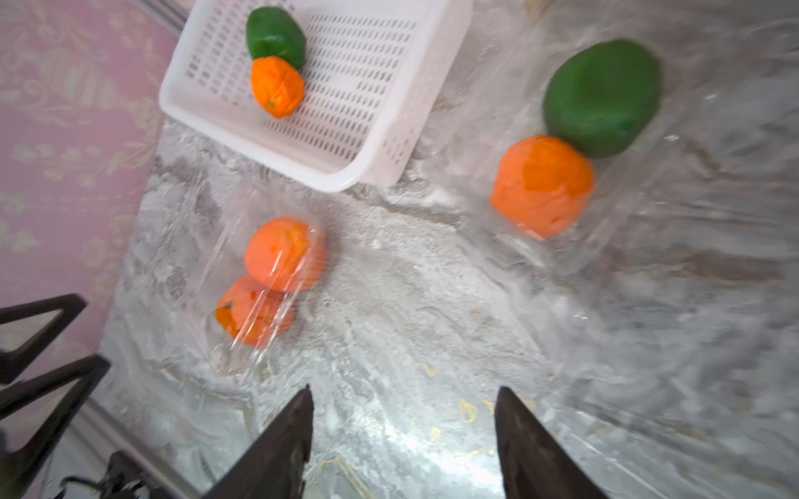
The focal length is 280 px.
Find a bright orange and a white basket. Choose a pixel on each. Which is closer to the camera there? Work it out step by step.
Bright orange: at (545, 177), depth ~ 18.6 cm
White basket: at (384, 47), depth ~ 34.3 cm
Comparison: 18.6 < 34.3
Answer: bright orange
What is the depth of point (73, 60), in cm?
49.0
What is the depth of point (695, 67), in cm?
21.1
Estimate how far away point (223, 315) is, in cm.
28.6
